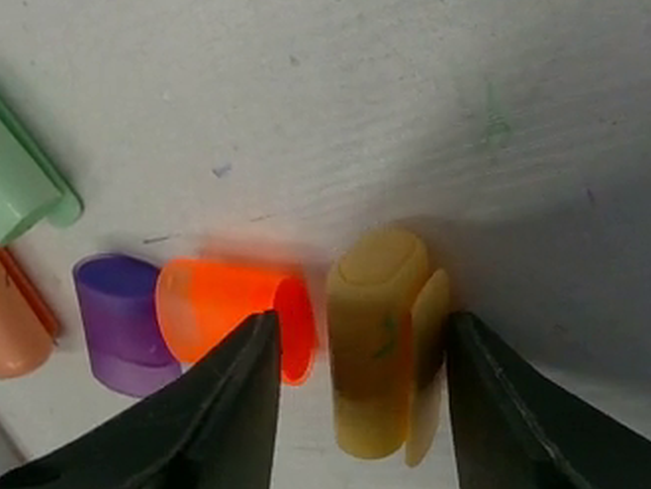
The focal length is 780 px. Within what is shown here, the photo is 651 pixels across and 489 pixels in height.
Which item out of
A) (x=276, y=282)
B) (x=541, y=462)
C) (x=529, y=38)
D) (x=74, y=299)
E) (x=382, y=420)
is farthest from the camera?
(x=74, y=299)

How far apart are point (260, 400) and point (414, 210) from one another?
4.6cm

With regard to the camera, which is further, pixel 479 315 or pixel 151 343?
pixel 151 343

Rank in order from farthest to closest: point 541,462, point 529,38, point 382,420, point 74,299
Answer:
1. point 74,299
2. point 382,420
3. point 529,38
4. point 541,462

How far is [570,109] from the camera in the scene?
0.386 feet

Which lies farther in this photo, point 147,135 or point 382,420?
point 147,135

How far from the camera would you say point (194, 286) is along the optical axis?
0.169 meters

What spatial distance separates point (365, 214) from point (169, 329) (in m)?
0.055

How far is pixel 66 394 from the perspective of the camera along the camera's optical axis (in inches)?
9.84

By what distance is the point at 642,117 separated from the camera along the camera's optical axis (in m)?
0.112

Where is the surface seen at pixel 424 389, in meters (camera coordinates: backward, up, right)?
(-0.143, -0.026, 0.018)

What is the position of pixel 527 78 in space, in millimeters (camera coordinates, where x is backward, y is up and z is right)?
(-118, 26, 31)

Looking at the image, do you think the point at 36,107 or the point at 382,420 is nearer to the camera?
the point at 382,420

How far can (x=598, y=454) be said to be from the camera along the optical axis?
0.080 meters

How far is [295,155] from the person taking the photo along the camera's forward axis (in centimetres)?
15.1

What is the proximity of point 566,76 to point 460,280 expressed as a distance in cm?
4.6

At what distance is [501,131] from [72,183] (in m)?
0.113

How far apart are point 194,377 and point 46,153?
10.6 cm

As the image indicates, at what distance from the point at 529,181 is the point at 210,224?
0.076 meters

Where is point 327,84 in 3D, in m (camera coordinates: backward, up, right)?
(-0.139, 0.029, 0.000)

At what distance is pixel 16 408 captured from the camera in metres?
0.273

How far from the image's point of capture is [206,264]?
6.76 inches

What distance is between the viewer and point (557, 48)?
0.114 meters
